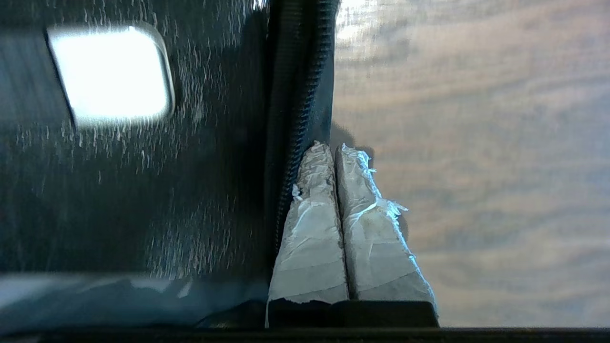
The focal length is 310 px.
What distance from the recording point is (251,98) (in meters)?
0.211

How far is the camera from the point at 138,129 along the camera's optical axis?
21.8 centimetres

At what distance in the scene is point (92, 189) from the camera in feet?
0.765

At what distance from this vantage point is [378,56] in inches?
8.88

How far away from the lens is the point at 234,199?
24.1 cm

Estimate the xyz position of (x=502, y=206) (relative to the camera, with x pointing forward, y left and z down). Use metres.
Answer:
(0.281, -0.180, 0.030)

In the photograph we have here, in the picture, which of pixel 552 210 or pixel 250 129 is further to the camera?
pixel 552 210

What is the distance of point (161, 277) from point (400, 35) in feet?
0.901

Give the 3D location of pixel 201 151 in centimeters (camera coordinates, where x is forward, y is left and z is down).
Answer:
(22.5, 7.7, -1.7)

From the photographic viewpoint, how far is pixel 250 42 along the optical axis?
0.197m

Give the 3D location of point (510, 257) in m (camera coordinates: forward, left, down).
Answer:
(0.308, -0.205, 0.084)

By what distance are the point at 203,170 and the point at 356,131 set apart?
0.123 metres

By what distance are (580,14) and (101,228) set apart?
390 millimetres

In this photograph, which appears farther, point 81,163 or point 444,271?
point 444,271

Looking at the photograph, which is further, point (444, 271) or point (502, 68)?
point (444, 271)

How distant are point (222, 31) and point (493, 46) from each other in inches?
7.54

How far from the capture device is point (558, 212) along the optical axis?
28.5 cm

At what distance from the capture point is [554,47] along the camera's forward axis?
8.78 inches

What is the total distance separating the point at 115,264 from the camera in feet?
0.850

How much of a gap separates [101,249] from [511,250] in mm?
377

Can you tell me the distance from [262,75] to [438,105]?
13.8 cm
